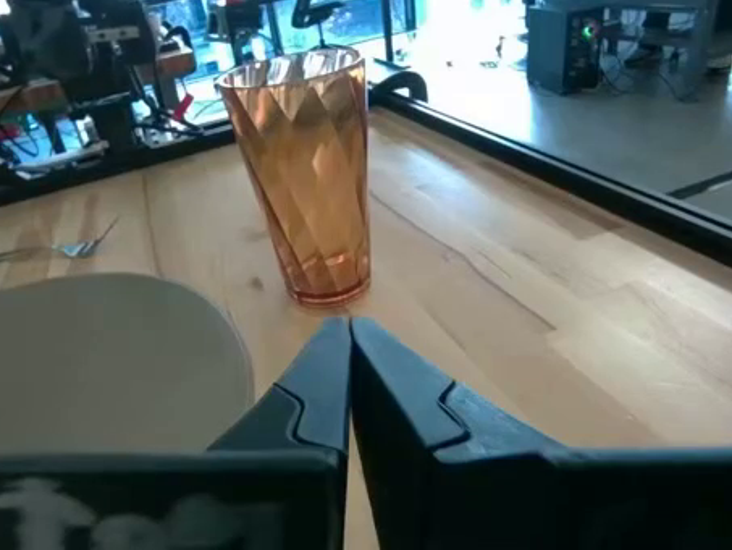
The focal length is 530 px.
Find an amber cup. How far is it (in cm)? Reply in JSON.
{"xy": [294, 94], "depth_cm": 29.1}
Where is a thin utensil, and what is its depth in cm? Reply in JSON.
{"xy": [81, 249], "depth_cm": 52.0}
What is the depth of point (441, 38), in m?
4.848
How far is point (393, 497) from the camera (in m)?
0.076
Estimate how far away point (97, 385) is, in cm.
33.6
